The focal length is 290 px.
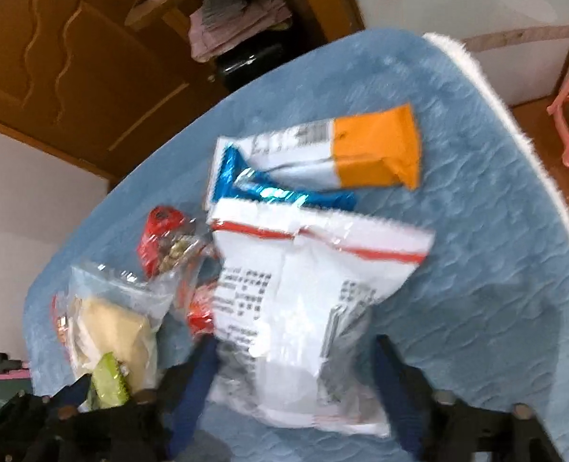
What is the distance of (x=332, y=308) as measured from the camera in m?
0.09

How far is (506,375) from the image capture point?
0.310 feet

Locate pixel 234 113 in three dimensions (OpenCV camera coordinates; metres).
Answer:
(-0.038, -0.091, 0.209)

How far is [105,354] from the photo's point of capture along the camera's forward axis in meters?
0.16

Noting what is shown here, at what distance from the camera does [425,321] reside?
0.396 ft

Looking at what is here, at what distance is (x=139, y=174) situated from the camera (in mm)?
246

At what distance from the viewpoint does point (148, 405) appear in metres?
0.07

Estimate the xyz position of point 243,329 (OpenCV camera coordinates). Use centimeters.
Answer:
(-1.5, 3.4, 9.7)

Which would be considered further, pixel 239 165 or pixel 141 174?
pixel 141 174

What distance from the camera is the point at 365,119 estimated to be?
14.2 centimetres

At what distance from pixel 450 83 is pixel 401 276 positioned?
134 mm

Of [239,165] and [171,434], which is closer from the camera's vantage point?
[171,434]

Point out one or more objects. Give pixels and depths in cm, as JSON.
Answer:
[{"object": "white printed pouch", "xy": [293, 306], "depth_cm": 9.3}]

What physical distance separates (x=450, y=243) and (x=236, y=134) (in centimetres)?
15.8

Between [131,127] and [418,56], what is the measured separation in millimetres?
1377

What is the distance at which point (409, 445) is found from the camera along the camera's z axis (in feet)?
0.20

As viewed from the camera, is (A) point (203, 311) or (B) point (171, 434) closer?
(B) point (171, 434)

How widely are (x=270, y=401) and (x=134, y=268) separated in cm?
17.3
